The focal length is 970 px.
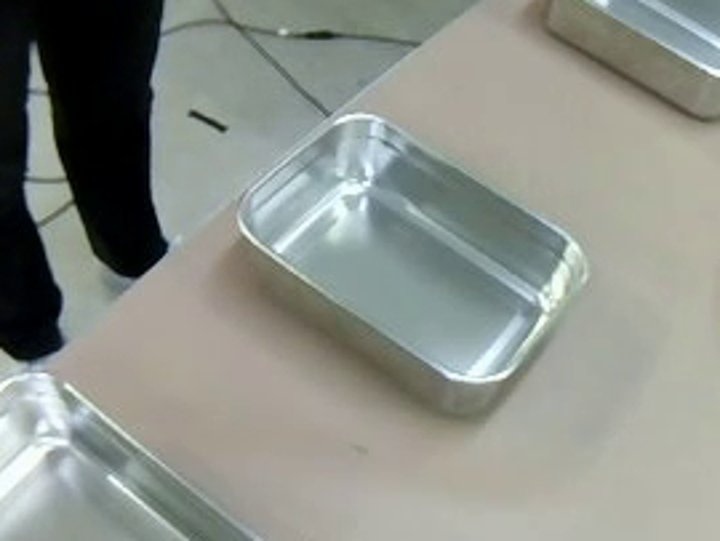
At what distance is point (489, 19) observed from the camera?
0.761 m

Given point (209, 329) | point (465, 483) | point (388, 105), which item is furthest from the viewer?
point (388, 105)

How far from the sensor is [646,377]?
57.1 cm

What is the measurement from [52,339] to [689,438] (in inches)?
44.43

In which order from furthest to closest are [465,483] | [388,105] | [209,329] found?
[388,105]
[209,329]
[465,483]

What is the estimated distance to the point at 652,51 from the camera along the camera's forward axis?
2.310 feet

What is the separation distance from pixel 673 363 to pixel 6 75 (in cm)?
74.7

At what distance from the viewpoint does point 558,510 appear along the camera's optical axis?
51.3 centimetres

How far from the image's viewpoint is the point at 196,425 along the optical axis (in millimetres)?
524

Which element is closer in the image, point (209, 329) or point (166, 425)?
point (166, 425)

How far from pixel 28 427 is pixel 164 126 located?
1.456 m

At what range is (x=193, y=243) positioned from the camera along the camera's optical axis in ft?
1.940

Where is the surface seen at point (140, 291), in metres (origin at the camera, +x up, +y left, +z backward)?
(-0.012, 0.132, -0.569)

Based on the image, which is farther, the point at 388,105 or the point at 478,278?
the point at 388,105

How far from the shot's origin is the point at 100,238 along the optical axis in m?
1.442

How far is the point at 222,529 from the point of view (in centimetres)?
45.0

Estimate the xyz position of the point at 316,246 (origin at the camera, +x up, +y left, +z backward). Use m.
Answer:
(0.015, 0.027, -0.592)

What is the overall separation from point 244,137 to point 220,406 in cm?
139.7

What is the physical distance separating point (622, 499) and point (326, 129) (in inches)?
11.00

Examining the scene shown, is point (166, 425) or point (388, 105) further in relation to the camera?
point (388, 105)

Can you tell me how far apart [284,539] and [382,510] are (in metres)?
0.056

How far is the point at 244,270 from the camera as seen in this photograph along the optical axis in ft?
1.922

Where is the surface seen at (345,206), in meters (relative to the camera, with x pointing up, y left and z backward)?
(0.040, 0.010, -0.609)
